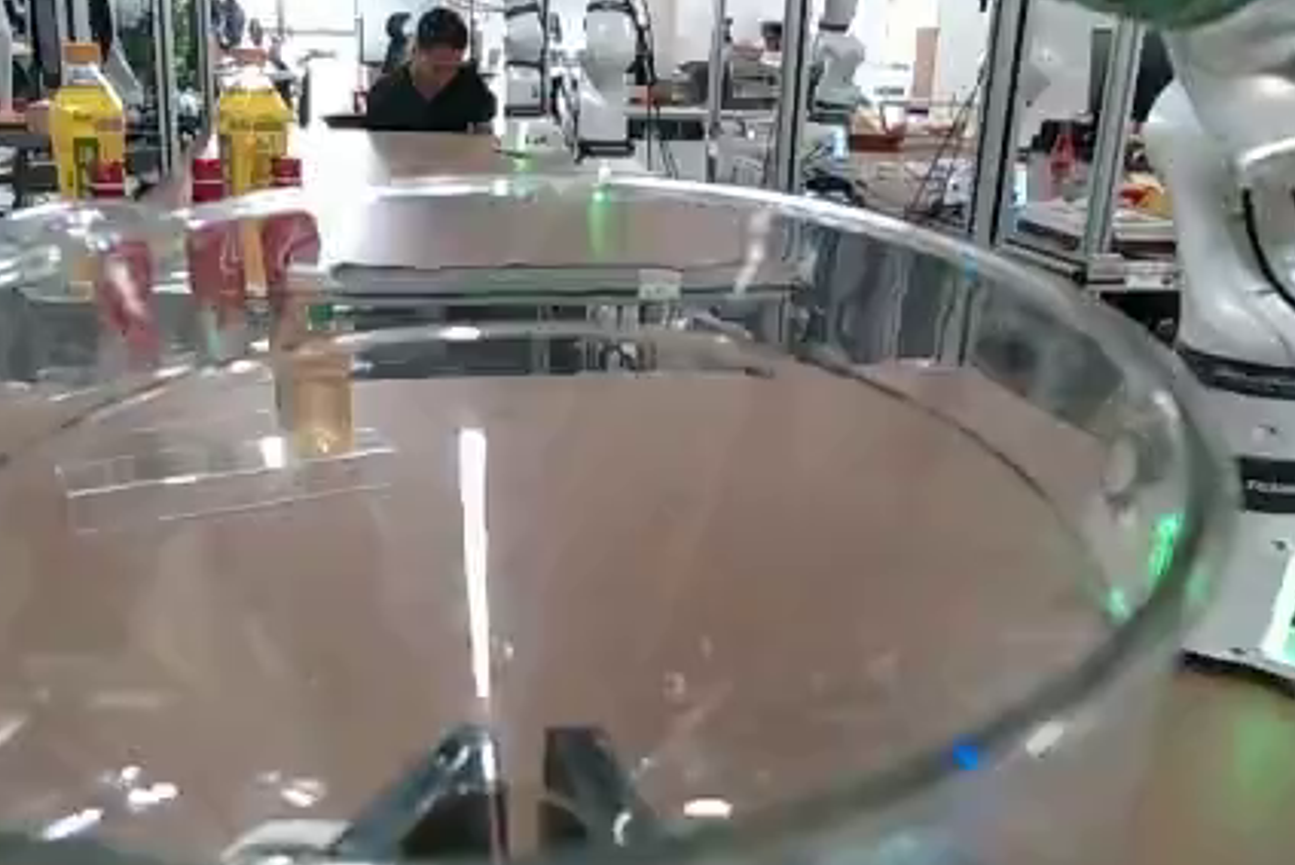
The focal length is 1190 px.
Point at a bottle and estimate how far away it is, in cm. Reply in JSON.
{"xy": [87, 111], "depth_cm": 102.1}
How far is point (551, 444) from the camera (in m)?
0.17
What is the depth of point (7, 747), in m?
0.13
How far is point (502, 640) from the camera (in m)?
0.16
